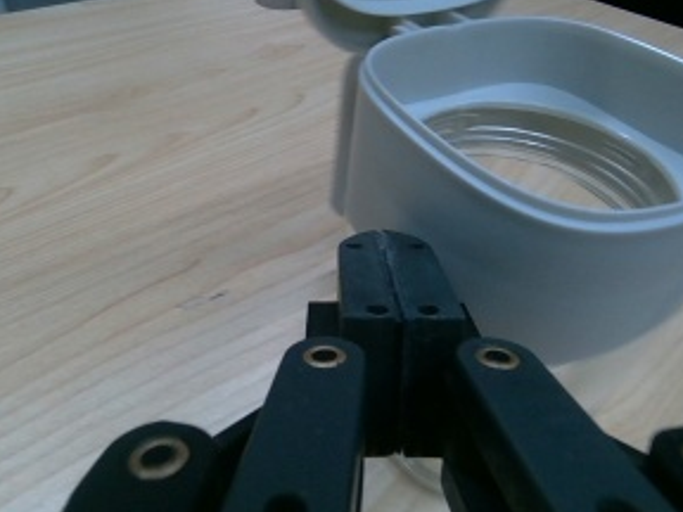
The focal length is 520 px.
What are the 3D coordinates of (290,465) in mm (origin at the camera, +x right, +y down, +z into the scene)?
(-5, 22, 54)

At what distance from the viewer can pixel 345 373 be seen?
0.230ft

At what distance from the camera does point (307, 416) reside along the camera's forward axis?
62mm

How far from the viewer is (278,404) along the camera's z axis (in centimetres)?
6.4

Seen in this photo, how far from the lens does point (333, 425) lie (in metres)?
0.060

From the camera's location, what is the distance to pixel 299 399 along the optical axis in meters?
0.065

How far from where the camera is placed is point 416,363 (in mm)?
82

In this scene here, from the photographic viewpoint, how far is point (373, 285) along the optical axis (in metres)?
0.092

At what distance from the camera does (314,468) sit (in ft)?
0.178

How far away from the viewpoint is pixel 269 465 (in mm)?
54
